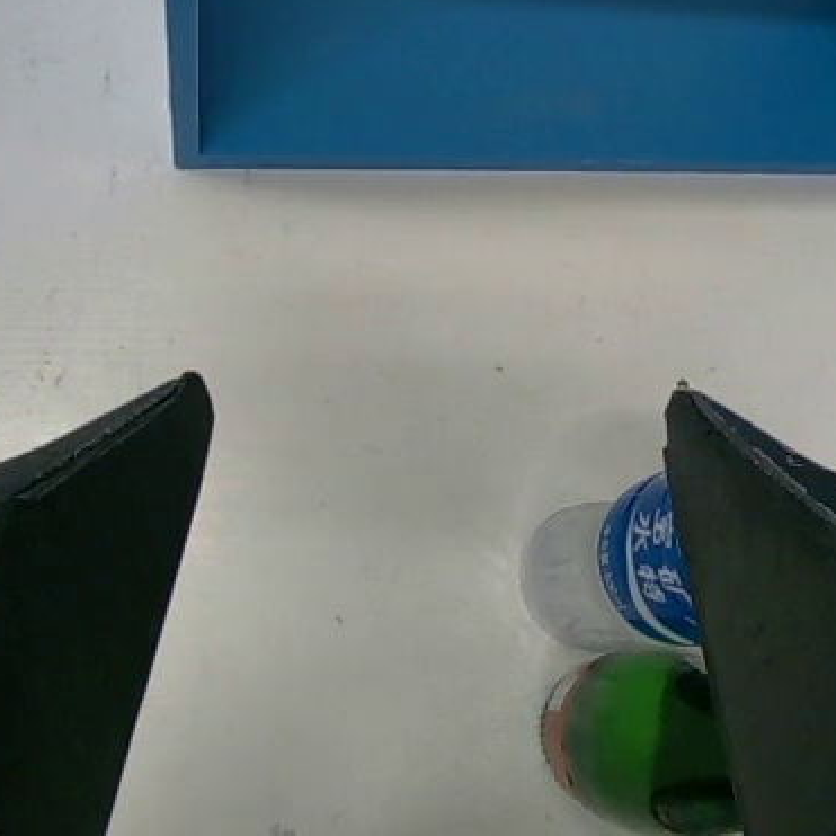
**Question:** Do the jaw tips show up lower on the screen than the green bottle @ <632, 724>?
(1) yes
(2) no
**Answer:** (2)

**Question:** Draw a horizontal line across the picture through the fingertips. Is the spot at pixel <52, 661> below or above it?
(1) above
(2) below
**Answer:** (2)

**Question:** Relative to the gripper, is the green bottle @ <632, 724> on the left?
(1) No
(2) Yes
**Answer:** (1)

